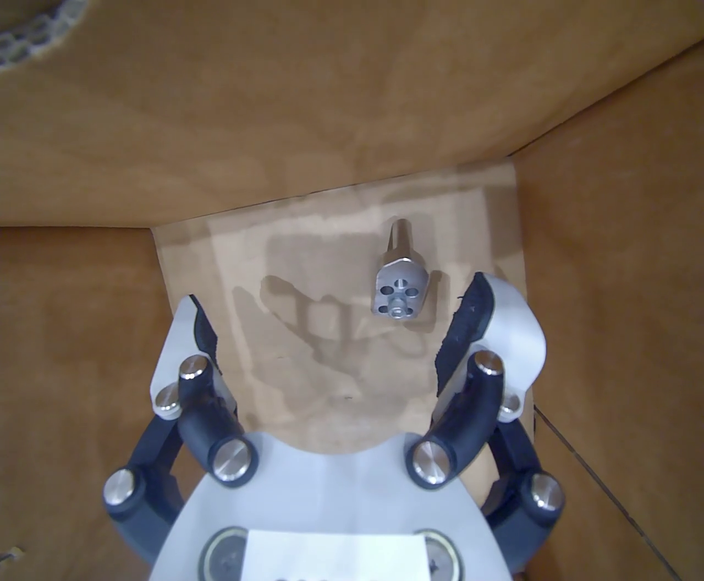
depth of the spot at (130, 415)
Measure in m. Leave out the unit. 0.134
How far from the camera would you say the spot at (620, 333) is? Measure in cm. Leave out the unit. 7.9
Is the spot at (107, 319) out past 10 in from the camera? No.
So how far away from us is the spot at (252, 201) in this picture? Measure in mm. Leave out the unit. 139
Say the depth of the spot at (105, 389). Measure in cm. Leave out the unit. 12.4
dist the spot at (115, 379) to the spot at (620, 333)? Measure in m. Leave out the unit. 0.221
